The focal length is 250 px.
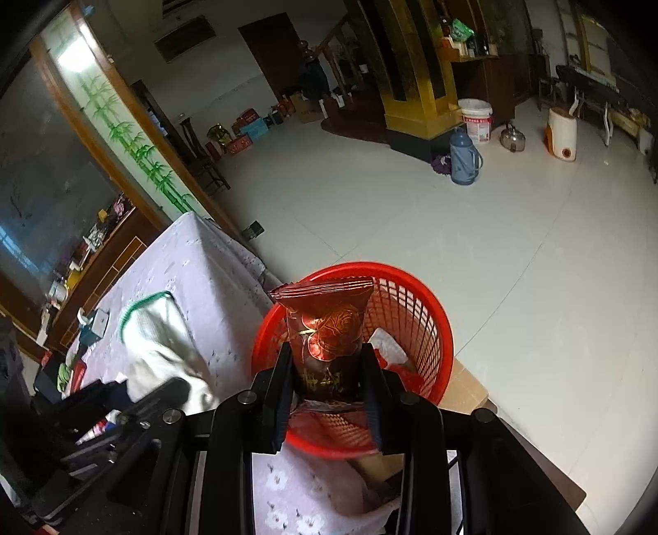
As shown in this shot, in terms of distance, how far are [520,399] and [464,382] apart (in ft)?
2.33

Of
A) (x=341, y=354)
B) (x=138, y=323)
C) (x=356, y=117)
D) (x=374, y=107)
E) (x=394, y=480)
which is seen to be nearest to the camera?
(x=341, y=354)

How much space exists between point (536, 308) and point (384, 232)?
3.006 ft

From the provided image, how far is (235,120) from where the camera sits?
3572 mm

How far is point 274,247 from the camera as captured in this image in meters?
1.68

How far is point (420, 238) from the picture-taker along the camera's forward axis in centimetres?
127.5

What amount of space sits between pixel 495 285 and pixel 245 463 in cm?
122.2

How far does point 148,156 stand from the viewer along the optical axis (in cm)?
90.5

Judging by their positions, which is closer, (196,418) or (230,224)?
(196,418)

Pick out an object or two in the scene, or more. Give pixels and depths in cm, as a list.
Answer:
- basket (428,329): 25.4 cm
- upright red packet (327,329): 10.6 cm

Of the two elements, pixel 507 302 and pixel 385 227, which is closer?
pixel 507 302

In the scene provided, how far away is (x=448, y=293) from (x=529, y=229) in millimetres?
664

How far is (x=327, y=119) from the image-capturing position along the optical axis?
2728 mm

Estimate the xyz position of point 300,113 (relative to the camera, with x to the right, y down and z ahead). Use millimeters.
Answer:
(-349, -2462, 3050)

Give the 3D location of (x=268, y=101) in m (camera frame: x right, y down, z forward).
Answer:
(-1.013, -3.310, 3.644)

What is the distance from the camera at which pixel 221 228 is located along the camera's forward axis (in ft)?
4.15

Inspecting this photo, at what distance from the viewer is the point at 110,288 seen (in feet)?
3.15

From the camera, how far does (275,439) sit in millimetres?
67
